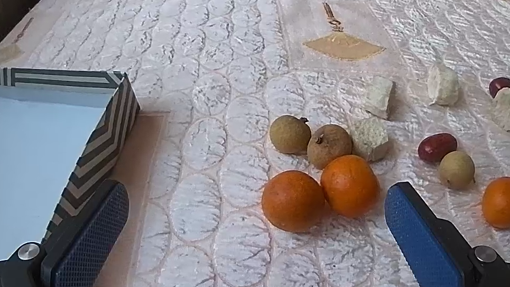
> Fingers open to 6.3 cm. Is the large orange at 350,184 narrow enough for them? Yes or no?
Yes
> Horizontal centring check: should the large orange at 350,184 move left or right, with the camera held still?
left
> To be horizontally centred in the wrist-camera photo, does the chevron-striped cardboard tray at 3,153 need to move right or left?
right
